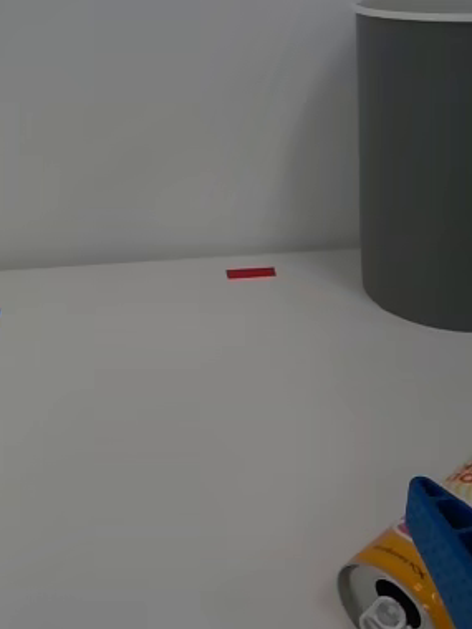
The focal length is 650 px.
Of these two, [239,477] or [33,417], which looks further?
[33,417]

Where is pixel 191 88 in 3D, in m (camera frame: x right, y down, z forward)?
(-0.041, -0.203, 0.582)

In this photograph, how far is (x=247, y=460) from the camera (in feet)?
1.312

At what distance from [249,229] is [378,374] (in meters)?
0.235

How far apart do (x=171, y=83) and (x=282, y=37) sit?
103 millimetres

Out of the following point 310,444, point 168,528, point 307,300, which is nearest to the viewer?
point 168,528

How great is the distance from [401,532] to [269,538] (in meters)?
0.079

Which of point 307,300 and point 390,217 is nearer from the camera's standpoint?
point 390,217

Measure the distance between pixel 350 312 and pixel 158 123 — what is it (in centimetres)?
24.3

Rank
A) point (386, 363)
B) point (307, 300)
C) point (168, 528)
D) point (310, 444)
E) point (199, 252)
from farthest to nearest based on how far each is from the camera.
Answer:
point (199, 252)
point (307, 300)
point (386, 363)
point (310, 444)
point (168, 528)

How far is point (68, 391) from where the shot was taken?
0.465 m

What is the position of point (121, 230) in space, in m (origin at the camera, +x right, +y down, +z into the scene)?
(-0.114, -0.084, 0.643)

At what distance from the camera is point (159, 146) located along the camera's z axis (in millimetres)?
605

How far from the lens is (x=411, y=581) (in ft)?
0.886

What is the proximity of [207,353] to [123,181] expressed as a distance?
21.2 centimetres

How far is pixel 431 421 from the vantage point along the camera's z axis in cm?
43.3

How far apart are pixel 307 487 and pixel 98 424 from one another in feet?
0.476

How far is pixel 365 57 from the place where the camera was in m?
0.472

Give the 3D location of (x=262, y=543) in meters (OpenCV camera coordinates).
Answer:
(0.013, 0.120, 0.343)

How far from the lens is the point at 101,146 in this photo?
0.600m

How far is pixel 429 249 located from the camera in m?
0.498

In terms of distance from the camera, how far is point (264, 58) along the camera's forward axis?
575mm

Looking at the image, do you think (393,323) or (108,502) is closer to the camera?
(108,502)
